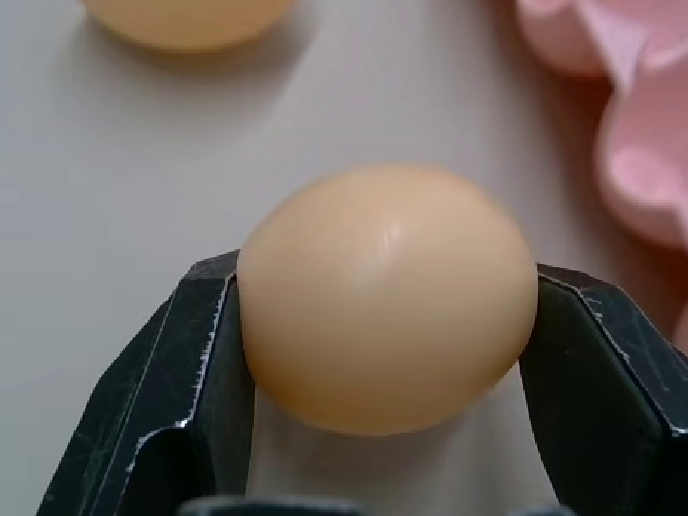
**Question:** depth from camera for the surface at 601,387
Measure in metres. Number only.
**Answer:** 0.069

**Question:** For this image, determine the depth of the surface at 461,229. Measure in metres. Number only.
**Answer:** 0.079

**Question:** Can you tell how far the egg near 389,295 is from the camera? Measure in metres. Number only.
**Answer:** 0.074

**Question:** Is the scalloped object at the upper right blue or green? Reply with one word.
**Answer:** Pink

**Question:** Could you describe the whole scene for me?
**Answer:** A smooth, light brown egg sits between two dark, scuffed gripper jaws above a pale surface. Part of another egg shows at the top left, and a pink object with rounded, scalloped edges is at the right.

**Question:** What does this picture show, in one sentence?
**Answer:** It shows a close-up of a light brown egg between the black jaws of a gripper, with part of another egg and a pink scalloped object nearby.

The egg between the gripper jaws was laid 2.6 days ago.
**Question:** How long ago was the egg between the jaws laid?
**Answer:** 2.6 days ago

